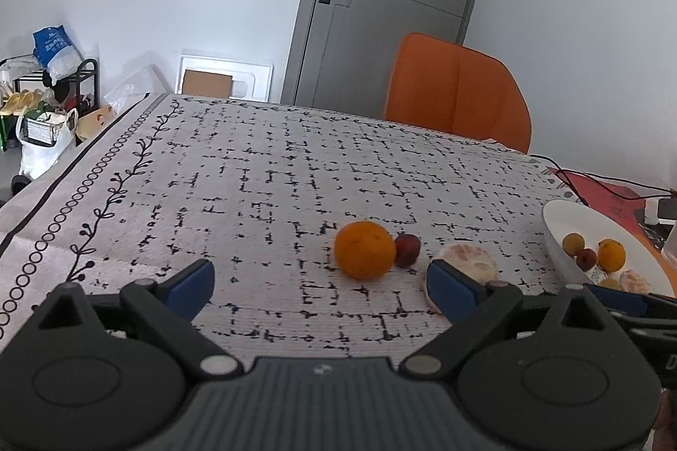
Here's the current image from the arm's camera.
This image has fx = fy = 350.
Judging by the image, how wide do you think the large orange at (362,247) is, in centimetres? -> 4.3cm
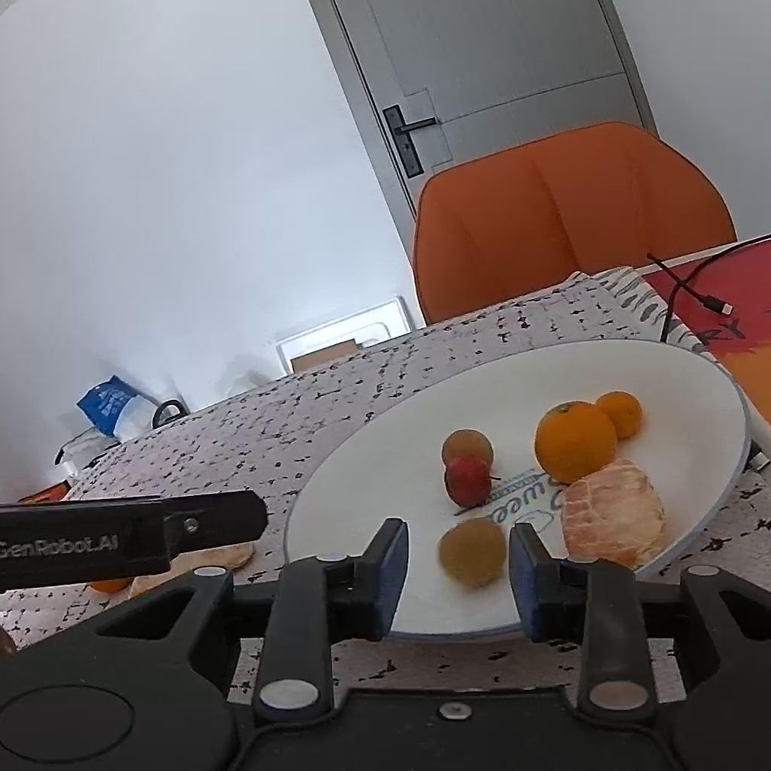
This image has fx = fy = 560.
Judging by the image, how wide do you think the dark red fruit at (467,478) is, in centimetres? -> 2.1cm
